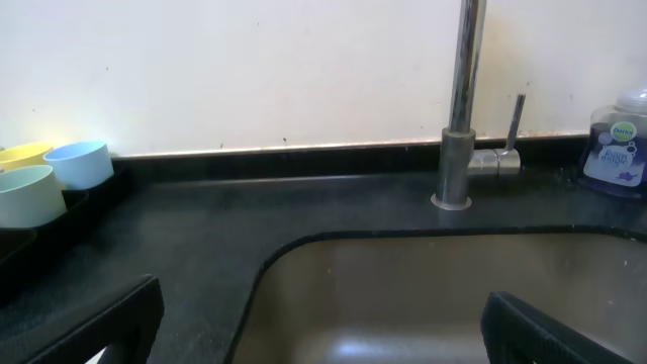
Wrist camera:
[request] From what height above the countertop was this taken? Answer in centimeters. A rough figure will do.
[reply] It's 24 cm up.
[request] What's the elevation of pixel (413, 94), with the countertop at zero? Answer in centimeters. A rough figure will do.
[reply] Its height is 11 cm.
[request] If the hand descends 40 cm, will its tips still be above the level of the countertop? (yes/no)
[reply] No
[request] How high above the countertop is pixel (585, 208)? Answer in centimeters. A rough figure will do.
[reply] Its height is 0 cm.
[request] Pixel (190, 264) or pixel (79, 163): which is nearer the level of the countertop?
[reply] Pixel (190, 264) is lower.
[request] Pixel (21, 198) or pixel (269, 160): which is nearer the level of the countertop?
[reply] It's pixel (269, 160).
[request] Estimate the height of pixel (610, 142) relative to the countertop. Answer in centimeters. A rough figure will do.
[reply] Its height is 5 cm.
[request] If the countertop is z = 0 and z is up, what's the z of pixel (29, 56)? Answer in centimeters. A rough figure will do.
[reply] It's 20 cm up.
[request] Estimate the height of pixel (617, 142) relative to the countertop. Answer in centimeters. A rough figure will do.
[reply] Its height is 6 cm.
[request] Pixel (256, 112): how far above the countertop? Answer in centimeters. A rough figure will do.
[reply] Its height is 10 cm.
